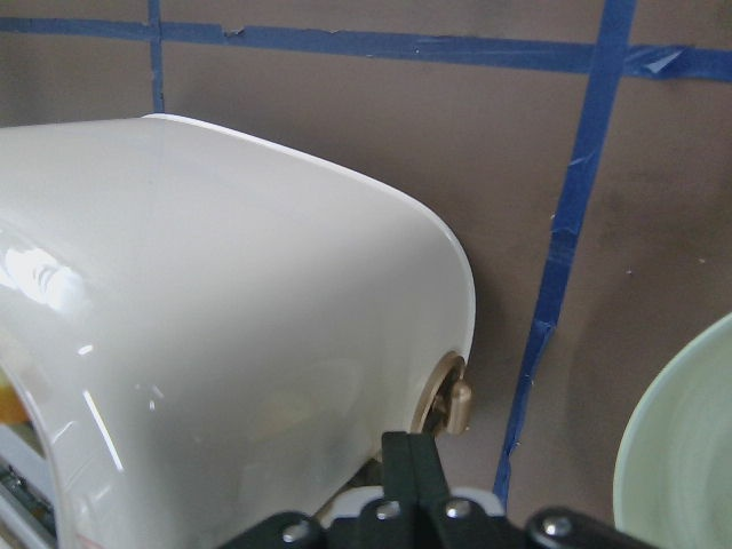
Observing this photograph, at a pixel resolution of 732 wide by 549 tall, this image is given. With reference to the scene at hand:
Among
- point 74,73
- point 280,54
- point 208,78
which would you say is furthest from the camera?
point 74,73

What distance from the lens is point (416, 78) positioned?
0.222m

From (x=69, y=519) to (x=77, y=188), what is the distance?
3.90 inches

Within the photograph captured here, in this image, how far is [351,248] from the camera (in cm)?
17.0

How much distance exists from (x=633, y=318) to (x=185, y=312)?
161mm

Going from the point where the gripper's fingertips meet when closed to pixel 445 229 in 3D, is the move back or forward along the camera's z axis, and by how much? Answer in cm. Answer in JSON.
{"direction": "forward", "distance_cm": 4.9}

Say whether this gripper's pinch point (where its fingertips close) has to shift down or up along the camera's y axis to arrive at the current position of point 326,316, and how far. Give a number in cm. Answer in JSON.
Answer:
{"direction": "up", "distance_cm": 4.7}

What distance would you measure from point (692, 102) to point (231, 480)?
0.179 meters

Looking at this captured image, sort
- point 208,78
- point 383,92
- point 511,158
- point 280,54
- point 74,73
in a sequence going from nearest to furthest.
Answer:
point 511,158
point 383,92
point 280,54
point 208,78
point 74,73

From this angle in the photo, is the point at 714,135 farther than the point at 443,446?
No

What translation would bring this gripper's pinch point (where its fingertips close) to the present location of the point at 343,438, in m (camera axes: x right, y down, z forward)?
(-0.019, -0.011, -0.005)

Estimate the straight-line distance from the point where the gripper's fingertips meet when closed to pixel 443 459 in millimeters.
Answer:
118

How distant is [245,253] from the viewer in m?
0.150

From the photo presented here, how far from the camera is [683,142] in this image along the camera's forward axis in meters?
0.176

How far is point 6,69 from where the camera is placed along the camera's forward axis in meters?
0.405

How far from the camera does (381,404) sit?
169mm

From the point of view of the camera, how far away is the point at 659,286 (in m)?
0.192

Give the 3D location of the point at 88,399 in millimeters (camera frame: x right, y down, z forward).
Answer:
(-61, 28, 113)

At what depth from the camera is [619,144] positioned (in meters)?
0.187

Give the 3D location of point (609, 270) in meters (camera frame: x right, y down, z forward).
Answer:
(0.089, 0.000, 0.200)

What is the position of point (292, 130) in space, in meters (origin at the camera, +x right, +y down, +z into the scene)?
(-0.040, -0.071, 0.266)

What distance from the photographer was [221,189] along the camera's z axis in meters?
0.188

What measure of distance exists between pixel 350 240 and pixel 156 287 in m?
0.065

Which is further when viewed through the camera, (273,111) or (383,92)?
(273,111)

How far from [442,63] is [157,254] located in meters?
0.138

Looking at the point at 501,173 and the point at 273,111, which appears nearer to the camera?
the point at 501,173

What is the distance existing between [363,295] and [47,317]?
83mm
